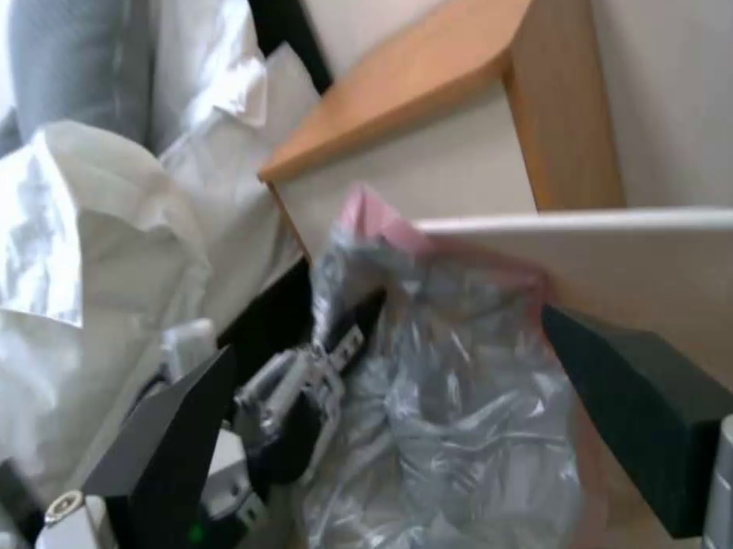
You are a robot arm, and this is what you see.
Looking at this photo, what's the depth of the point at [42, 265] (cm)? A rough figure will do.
39 cm.
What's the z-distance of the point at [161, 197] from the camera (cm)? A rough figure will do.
48 cm.
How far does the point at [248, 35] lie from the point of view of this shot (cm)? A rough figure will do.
70 cm.
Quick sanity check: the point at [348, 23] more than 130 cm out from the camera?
Nope.
